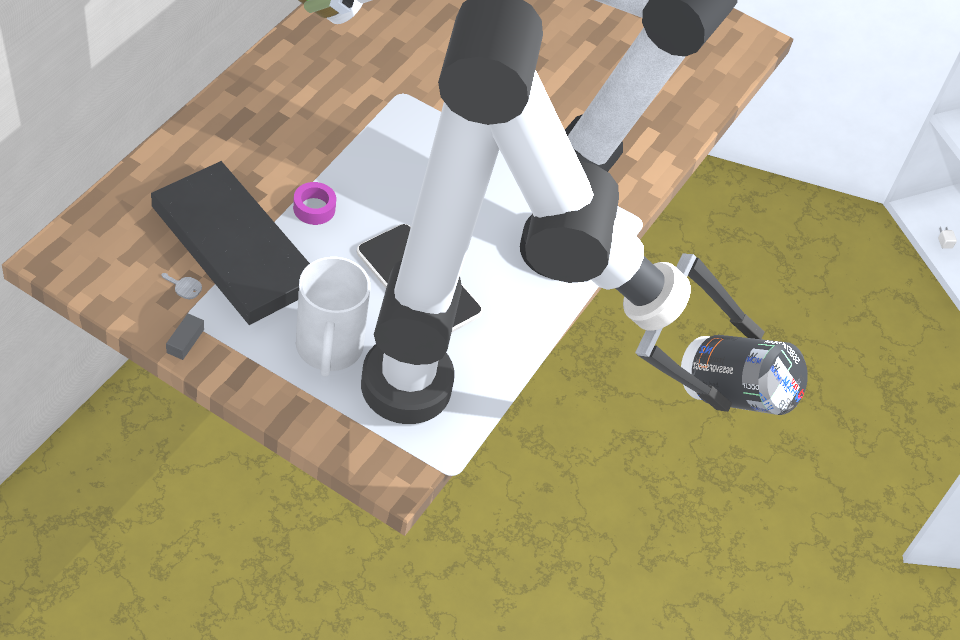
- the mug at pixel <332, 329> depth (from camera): 5 ft
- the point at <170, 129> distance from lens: 6 ft
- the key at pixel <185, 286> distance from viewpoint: 6 ft
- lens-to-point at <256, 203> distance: 6 ft
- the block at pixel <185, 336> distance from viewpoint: 6 ft
